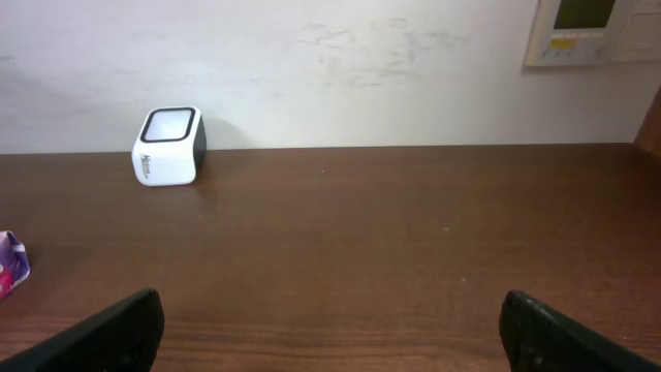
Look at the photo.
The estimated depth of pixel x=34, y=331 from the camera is 29.1 centimetres.
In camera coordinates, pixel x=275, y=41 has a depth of 53.9 centimetres.
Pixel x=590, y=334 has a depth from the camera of 6.7 centimetres.
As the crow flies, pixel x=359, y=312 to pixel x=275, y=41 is 43.5 centimetres.
